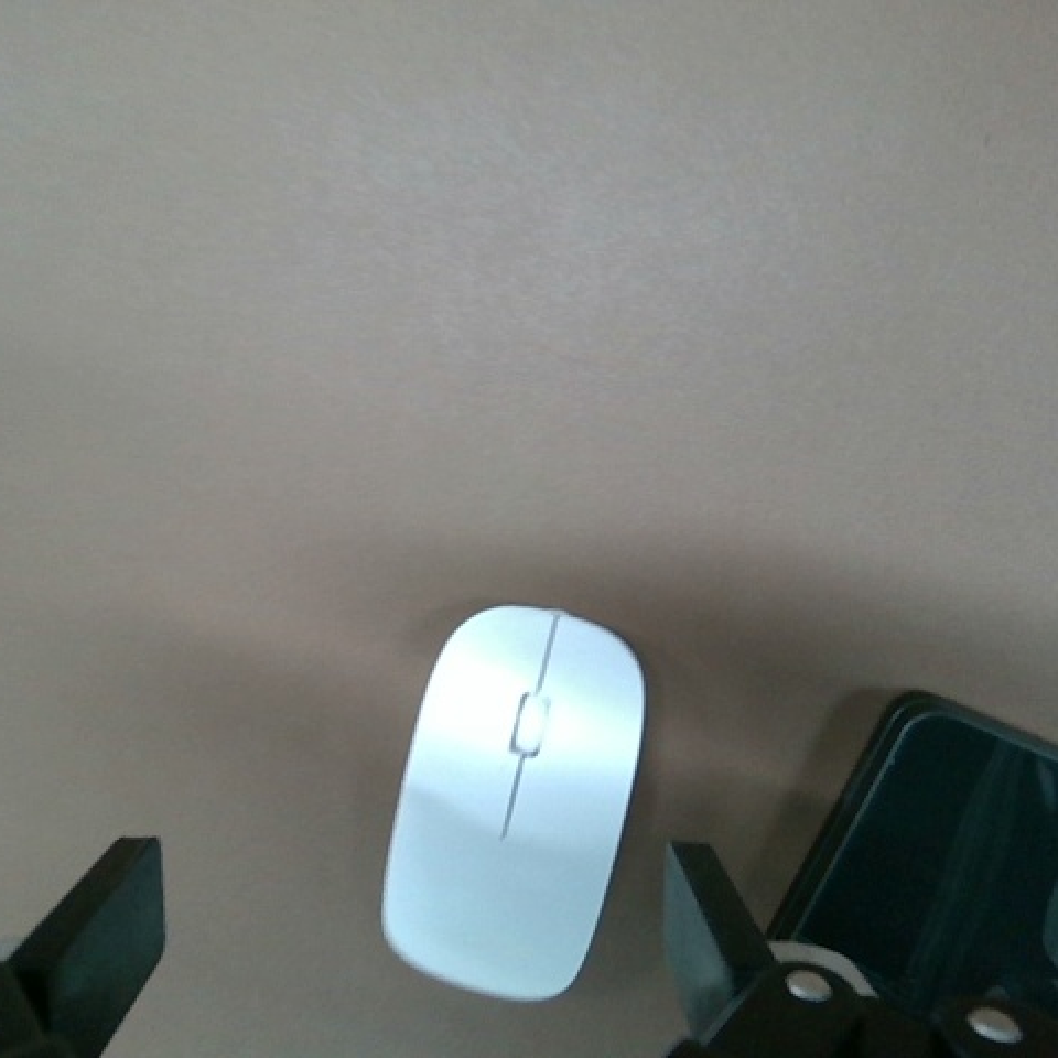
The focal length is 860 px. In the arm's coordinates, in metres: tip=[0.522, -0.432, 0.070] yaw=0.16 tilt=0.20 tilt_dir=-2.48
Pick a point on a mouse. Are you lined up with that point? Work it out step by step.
Mouse: pixel (514, 799)
Where the gripper would land: (471, 734)
Offset right in the image: about 0.012 m
Offset up in the image: about -0.016 m
Image right, in the arm's axes = (cos(yaw), sin(yaw)) = (cos(0.16), sin(0.16)) = (0.987, 0.159)
Image up, in the arm's axes = (-sin(yaw), cos(yaw)) = (-0.159, 0.987)
Move = offset right * image right + offset up * image up = 0.012 * (0.987, 0.159) + (-0.016) * (-0.159, 0.987) = (0.014, -0.014) m
Goal = tip + move = (0.522, -0.432) + (0.014, -0.014) = (0.536, -0.446) m
Length of the move = sqrt(0.014^2 + (-0.014)^2) = 0.01980 m
Lined up (within 0.02 m)? 0.01980 < 0.02, so yes
